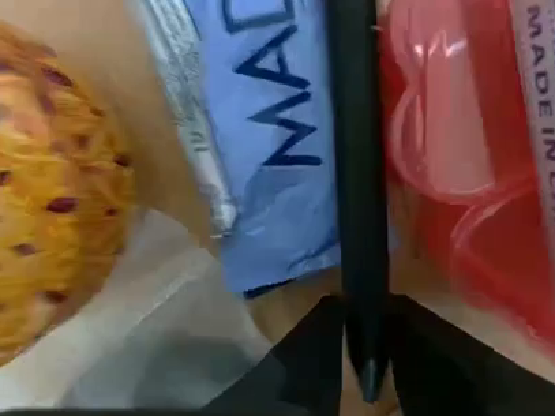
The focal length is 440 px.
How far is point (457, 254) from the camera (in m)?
0.087
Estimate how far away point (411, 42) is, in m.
0.074
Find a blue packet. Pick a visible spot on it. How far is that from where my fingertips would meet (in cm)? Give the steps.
Where the fingertips would meet: pixel (364, 310), depth ≈ 10.9 cm
Blue packet: pixel (259, 22), depth ≈ 8.1 cm
Ahead = object depth - fingertip depth = 8.1 - 10.9 = -2.8 cm
Right of the fingertips ≈ -2.2 cm
Down from the fingertips ≈ -5.8 cm
Distance = √(ahead² + right² + down²) = √((-2.8)² + (-2.2)² + (-5.8)²) = 6.8 cm
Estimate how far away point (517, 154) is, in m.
0.076
